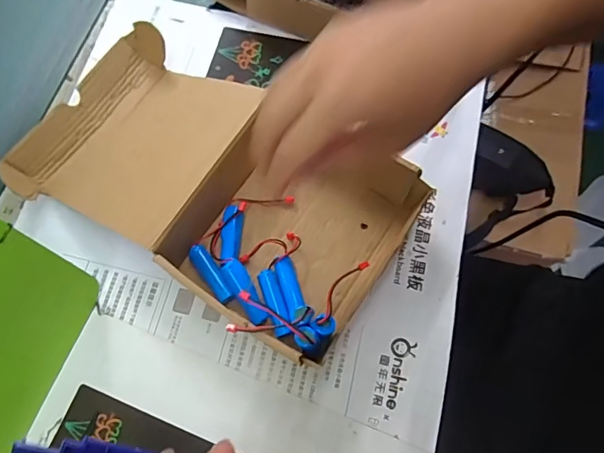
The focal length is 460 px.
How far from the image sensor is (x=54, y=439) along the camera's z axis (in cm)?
31.4

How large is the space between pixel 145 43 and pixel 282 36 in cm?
13.2

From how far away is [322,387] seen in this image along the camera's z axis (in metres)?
0.338

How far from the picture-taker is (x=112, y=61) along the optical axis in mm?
425

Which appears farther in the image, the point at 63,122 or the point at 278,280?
the point at 63,122

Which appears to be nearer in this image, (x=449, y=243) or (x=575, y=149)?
(x=449, y=243)

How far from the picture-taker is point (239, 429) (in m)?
0.324

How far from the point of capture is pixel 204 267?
357 millimetres

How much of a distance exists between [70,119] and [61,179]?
0.185 feet

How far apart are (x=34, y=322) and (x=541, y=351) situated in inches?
25.44

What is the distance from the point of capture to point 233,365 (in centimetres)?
34.2

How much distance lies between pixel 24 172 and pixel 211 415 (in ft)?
0.829

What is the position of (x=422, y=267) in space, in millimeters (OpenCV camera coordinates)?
(95, 34, 374)

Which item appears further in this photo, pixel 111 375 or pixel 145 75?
pixel 145 75

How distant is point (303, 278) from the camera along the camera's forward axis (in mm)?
372

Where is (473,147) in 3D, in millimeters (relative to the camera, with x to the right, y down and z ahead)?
(145, -65, 408)

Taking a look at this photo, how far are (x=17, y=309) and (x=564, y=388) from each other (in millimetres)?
680

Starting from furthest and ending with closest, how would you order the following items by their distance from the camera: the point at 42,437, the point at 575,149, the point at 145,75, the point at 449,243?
the point at 575,149 > the point at 145,75 > the point at 449,243 > the point at 42,437

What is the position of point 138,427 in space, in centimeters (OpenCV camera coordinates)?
(-12.1, 14.9, 32.1)

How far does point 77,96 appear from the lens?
40.1 centimetres

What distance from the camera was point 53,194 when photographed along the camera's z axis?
37.4 cm

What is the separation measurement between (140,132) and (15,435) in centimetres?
43.7

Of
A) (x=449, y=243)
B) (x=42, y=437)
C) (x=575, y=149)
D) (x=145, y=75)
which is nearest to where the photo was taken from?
(x=42, y=437)
